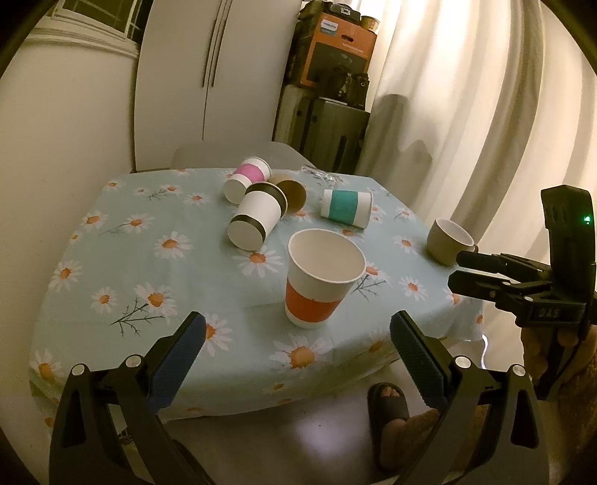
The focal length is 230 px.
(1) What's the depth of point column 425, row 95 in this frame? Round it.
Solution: Roughly 81 cm
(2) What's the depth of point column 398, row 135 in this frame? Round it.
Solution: Roughly 100 cm
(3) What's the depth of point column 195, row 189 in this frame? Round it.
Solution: Roughly 44 cm
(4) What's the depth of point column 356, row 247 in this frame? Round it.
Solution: Roughly 23 cm
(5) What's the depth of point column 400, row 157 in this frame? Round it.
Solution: Roughly 103 cm
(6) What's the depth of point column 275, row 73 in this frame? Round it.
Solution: Roughly 122 cm
